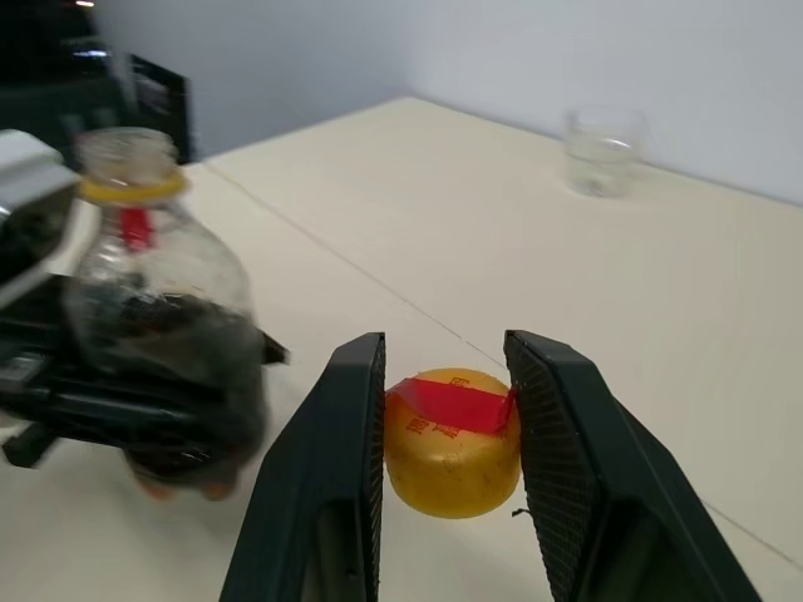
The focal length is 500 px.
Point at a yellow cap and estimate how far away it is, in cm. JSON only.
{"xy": [452, 438], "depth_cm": 8.5}
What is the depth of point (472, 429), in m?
0.086
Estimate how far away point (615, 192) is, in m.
0.530
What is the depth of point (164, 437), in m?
0.167
